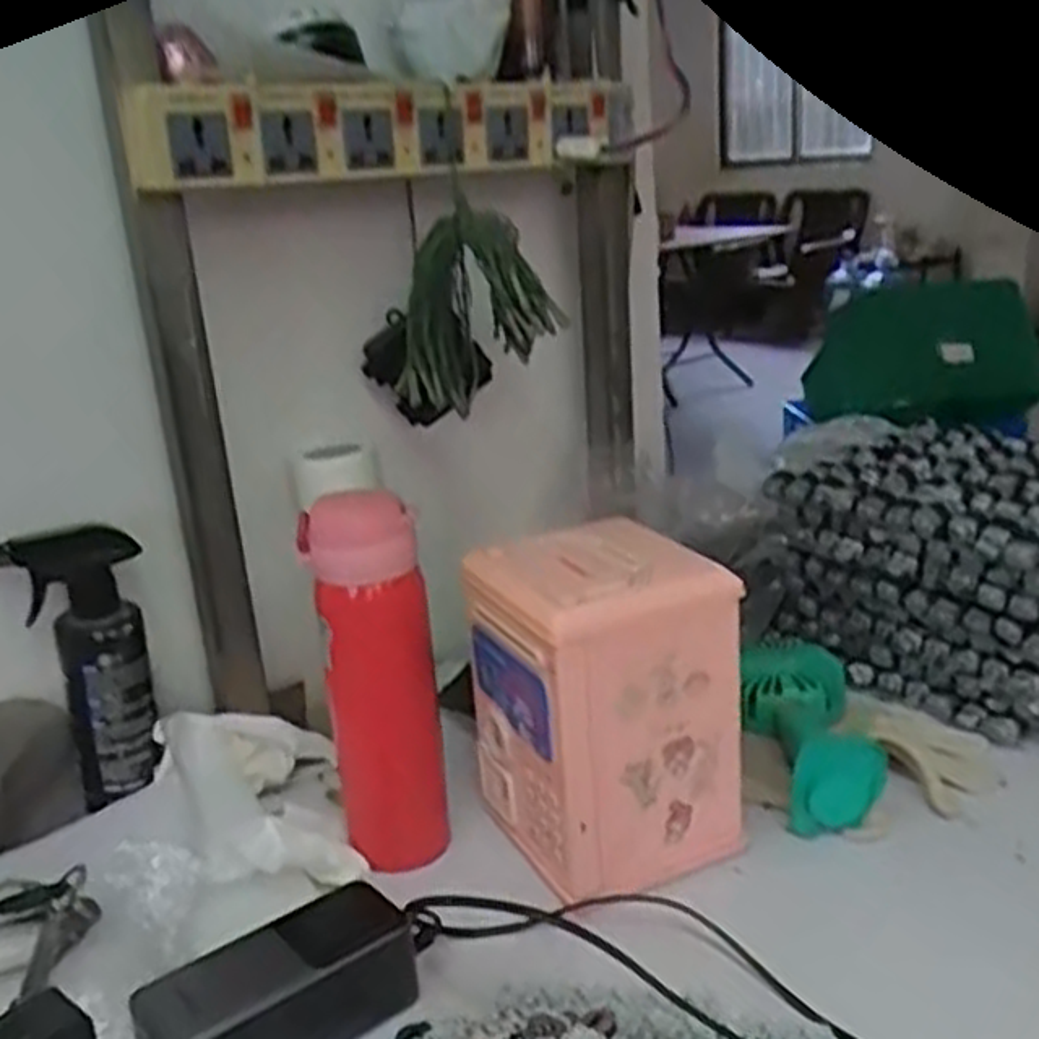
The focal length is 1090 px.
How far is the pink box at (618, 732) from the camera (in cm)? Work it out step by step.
Endpoints: (601, 519), (601, 895)
Real size ≈ 22.5 cm
Apparent size = 895 - 519 = 376 px
Depth = focal length × real size / apparent size = 1090 × 22.5 / 376 = 65.2 cm
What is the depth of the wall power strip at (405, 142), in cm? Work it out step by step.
Endpoints: (125, 139), (627, 133)
Real size ≈ 34.1 cm
Apparent size = √((627 - 125)² + (139 - 133)²) = 502 px
Depth = focal length × real size / apparent size = 1090 × 34.1 / 502 = 74.0 cm
